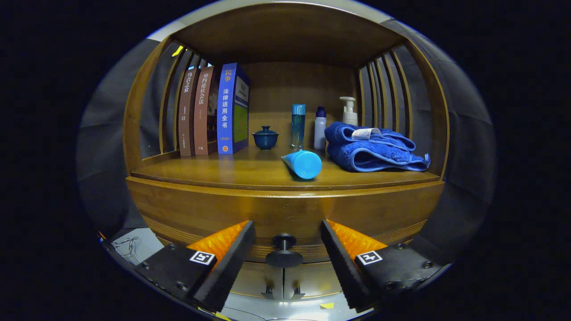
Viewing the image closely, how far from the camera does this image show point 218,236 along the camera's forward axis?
0.099 m

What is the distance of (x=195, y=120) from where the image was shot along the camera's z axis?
11.18 inches

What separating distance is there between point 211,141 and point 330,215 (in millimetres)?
329

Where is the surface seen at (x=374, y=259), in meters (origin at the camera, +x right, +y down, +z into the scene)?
(0.051, 0.063, 0.057)

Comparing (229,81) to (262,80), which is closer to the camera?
(229,81)

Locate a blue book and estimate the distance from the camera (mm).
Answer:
(232, 109), 297 mm

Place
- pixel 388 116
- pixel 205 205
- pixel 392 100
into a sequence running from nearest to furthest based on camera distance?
1. pixel 205 205
2. pixel 392 100
3. pixel 388 116

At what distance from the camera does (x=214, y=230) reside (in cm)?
13.9

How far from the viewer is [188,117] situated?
0.266 metres

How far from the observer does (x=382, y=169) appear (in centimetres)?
20.5

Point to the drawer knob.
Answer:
(284,252)

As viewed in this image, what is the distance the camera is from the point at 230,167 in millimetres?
207

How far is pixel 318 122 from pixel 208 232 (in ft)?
1.236

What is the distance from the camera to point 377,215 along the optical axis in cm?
14.0

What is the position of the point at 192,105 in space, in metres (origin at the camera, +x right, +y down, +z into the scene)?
(-0.233, -0.167, 0.265)

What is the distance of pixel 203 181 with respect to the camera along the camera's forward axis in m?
0.147

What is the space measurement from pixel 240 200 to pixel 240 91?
0.346 metres

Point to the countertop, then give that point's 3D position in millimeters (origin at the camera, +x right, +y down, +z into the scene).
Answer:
[223, 171], at (-91, 8, 189)

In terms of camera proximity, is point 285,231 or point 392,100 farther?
point 392,100

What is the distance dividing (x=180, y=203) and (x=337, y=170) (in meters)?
0.213
